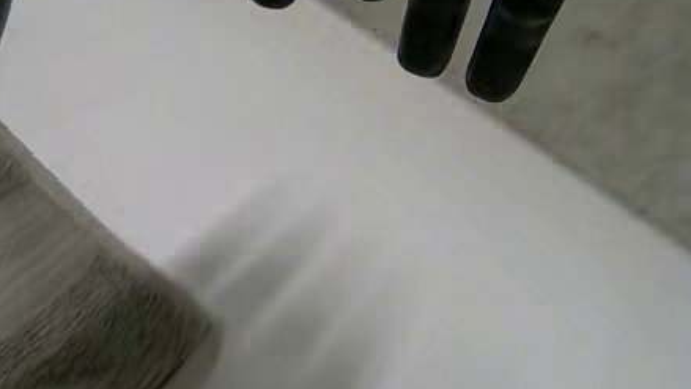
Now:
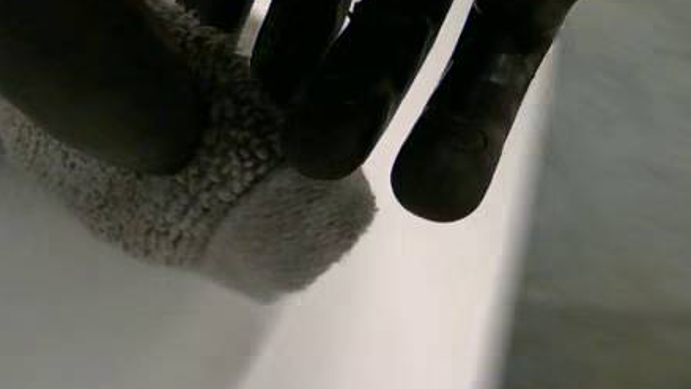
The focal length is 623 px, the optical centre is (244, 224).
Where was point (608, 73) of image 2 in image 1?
out of view
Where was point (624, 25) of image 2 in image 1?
out of view
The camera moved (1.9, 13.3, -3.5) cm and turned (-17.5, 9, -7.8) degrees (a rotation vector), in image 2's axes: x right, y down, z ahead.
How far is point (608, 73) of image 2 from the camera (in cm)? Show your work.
Same point in image 1: out of view, so can't triangulate
Depth: about 65.5 cm
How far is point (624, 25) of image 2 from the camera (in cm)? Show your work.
Same point in image 1: out of view, so can't triangulate
Depth: about 62.3 cm
